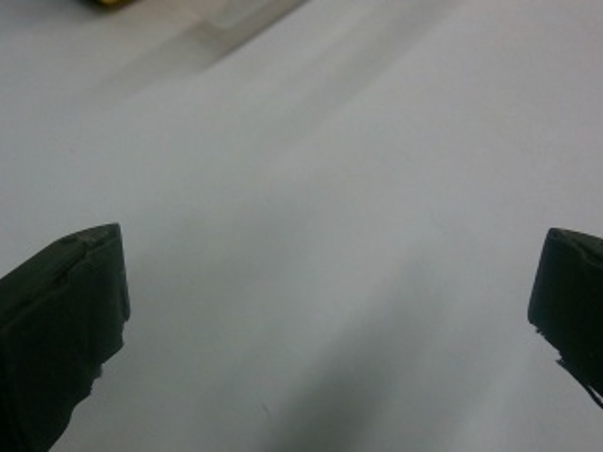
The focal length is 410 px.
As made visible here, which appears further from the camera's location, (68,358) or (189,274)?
(189,274)

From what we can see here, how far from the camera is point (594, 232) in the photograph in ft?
0.557

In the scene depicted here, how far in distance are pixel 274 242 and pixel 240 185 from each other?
2.9cm

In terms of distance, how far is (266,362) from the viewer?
0.135 m

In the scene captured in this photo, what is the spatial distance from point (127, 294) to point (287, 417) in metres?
0.069

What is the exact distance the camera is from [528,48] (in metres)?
0.223

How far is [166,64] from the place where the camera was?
197mm

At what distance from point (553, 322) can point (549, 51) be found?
0.198 metres

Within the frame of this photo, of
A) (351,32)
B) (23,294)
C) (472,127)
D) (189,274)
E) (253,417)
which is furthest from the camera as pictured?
(351,32)

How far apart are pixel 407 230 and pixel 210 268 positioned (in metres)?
0.078

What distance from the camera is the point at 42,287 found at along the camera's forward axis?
6.3 cm

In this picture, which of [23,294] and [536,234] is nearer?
[23,294]

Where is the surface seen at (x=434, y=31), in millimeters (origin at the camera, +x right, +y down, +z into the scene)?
(72, -107, 224)

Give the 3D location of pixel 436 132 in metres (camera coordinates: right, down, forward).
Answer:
(0.062, -0.043, 0.189)

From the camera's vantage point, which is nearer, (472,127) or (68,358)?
(68,358)

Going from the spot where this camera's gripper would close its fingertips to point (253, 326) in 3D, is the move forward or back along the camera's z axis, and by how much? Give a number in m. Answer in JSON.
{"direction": "forward", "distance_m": 0.027}

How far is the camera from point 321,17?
0.222 meters

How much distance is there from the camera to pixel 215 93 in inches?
7.49

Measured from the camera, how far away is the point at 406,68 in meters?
0.208

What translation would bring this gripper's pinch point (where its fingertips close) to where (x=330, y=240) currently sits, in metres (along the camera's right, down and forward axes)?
(0.004, -0.001, 0.045)

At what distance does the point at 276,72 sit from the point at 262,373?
141mm

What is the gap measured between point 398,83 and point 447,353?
12.9cm

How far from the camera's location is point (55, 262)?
6.9 cm

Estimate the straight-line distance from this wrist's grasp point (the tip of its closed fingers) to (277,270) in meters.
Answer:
0.042

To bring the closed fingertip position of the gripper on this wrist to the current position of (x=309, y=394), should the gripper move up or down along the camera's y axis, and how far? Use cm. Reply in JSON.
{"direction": "down", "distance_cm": 4.8}

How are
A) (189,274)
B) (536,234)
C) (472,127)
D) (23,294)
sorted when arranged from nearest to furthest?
(23,294) → (189,274) → (536,234) → (472,127)

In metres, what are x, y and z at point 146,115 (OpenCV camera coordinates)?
(-0.070, -0.050, 0.180)
